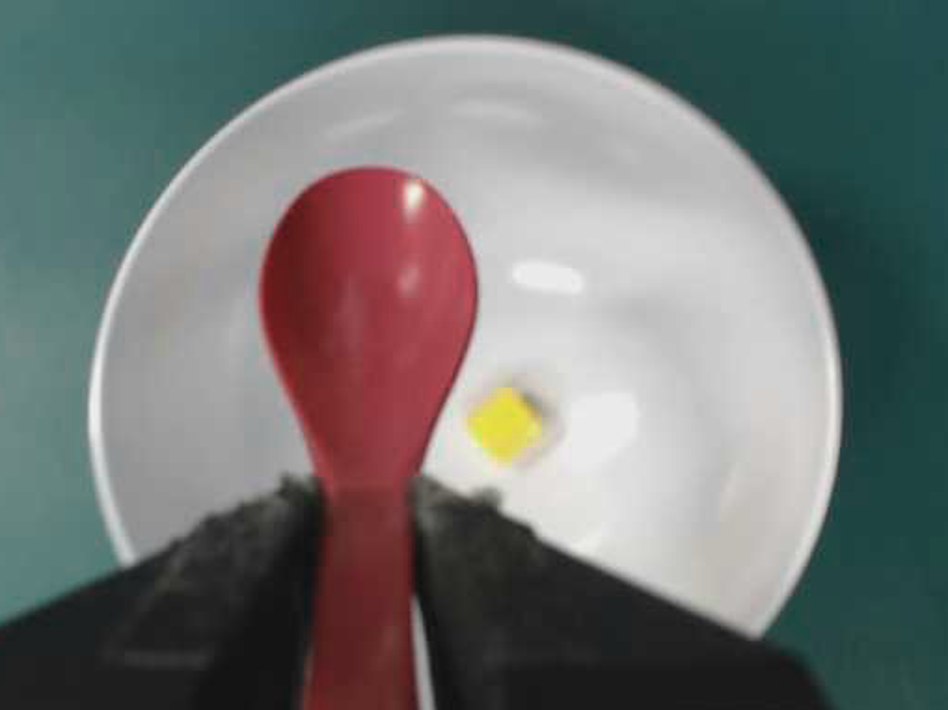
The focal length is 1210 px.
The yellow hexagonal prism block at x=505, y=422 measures 2 cm across.
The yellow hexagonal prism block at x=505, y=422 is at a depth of 29 cm.
